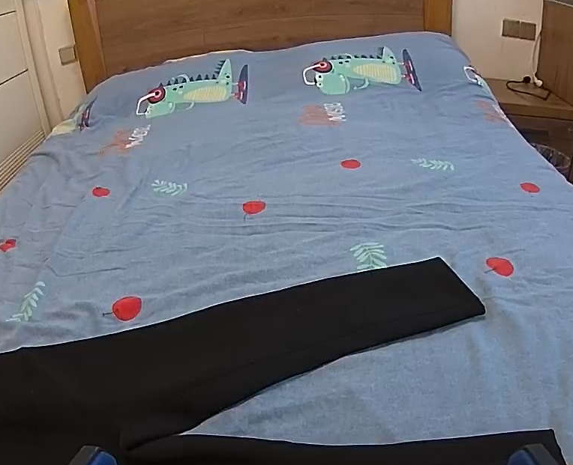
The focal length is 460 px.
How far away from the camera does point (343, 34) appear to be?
1.740m

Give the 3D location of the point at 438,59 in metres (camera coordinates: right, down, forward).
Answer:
(0.523, -0.636, 1.502)

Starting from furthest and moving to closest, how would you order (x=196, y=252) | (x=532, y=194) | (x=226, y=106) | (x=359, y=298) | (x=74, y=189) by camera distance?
(x=226, y=106)
(x=74, y=189)
(x=532, y=194)
(x=196, y=252)
(x=359, y=298)

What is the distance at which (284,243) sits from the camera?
0.710 metres

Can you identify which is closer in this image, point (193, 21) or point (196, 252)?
point (196, 252)

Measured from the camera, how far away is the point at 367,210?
786 mm

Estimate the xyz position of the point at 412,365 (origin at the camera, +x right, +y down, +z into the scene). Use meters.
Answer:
(0.142, 0.146, 0.485)

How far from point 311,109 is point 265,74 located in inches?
11.84

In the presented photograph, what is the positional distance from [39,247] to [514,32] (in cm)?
205.7

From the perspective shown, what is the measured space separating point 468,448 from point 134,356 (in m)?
0.399

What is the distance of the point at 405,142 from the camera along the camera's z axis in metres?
1.048

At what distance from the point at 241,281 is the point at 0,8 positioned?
1.735 meters

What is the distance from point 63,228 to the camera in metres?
0.828

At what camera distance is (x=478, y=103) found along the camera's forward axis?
1316mm

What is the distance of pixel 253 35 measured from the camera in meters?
1.730

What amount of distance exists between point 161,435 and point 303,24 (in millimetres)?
1668

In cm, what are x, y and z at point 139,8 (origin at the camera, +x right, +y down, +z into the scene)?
(-59.6, -93.3, 165.5)

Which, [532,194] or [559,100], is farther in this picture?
[559,100]

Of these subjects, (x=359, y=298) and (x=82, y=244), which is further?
(x=82, y=244)

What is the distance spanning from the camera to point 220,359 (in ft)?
1.687

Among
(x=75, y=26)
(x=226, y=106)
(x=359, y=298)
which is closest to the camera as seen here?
(x=359, y=298)

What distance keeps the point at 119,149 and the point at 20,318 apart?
25.05 inches

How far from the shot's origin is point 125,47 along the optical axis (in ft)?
5.690
